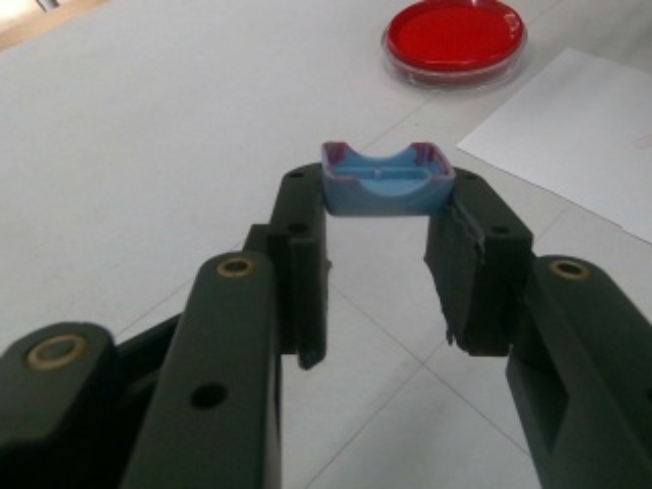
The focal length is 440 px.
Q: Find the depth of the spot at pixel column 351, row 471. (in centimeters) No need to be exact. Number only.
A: 13
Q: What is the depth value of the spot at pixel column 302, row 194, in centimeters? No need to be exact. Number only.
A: 10
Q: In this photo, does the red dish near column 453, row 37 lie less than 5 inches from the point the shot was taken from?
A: No.
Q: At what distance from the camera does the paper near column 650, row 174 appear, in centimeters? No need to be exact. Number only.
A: 18
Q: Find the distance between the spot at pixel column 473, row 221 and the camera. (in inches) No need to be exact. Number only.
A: 3
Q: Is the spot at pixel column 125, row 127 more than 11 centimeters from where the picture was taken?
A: Yes.
